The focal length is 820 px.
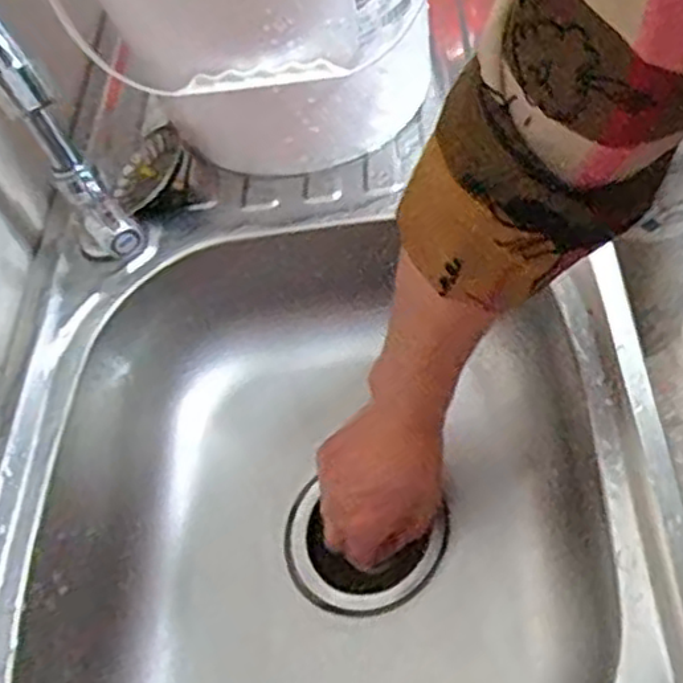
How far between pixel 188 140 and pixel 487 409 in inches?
12.05

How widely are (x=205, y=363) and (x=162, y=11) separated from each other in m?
0.26

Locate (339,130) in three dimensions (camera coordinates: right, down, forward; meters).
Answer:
(-0.001, -0.157, 0.603)

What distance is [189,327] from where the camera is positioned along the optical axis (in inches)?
24.80

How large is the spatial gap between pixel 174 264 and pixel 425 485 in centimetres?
23.9

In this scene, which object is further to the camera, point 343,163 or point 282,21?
point 343,163

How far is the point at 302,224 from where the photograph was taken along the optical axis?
611 millimetres

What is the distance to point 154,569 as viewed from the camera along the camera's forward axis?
1.970 feet

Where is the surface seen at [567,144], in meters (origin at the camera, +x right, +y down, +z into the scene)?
(0.092, -0.081, 0.322)

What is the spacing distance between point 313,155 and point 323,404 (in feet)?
0.63

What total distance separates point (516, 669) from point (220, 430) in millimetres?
267

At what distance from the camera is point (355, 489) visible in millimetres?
541

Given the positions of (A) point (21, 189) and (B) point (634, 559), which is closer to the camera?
(B) point (634, 559)

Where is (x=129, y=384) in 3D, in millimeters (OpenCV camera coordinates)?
(-144, 27, 610)

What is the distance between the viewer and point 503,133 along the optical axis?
33.5cm

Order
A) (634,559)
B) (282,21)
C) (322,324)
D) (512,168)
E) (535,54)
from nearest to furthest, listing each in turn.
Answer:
(535,54) < (512,168) < (634,559) < (282,21) < (322,324)

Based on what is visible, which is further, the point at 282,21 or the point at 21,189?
the point at 21,189

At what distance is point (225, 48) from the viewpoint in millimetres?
520

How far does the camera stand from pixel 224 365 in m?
0.64

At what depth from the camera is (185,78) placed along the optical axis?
1.773 feet

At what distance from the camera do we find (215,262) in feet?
2.04

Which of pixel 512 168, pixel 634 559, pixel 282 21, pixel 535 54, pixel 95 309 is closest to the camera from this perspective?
pixel 535 54

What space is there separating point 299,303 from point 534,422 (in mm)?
201
